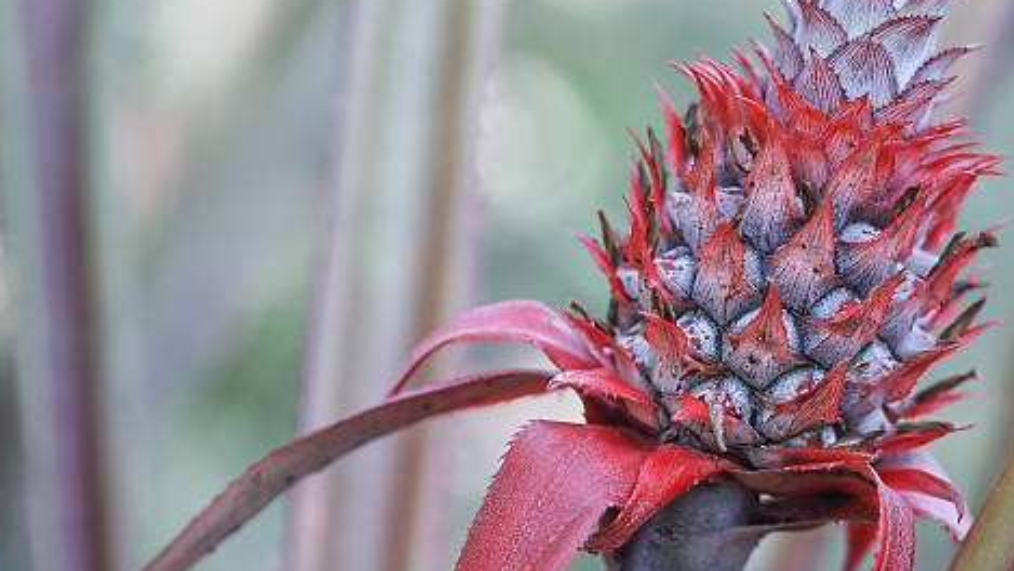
The pointed spike on fruit @ x=807, y=260 and the curved red leaf @ x=507, y=329: distance?
[a] 19 mm [b] 108 mm [c] 61 mm [d] 34 mm

[c]

What's the depth of pixel x=833, y=98 in this frame?
[a] 518 mm [b] 1051 mm [c] 738 mm [d] 363 mm

[d]

camera to the curved red leaf @ x=507, y=329 distance pls
[a] 217 mm [b] 367 mm

[b]

What depth would a depth sensor at the camera report for the pointed spike on fruit @ x=807, y=260?
[a] 777 mm [b] 357 mm

[b]

Tell me the distance from the viewpoint to pixel x=824, y=347.
[a] 359 mm [b] 589 mm [c] 968 mm

[a]

I'm checking: pixel x=740, y=442 further than 800 mm from the camera?
[a] Yes [b] No

[b]

Depth reading at pixel x=814, y=353?
[a] 204 mm [b] 360 mm [c] 116 mm [d] 635 mm

[b]

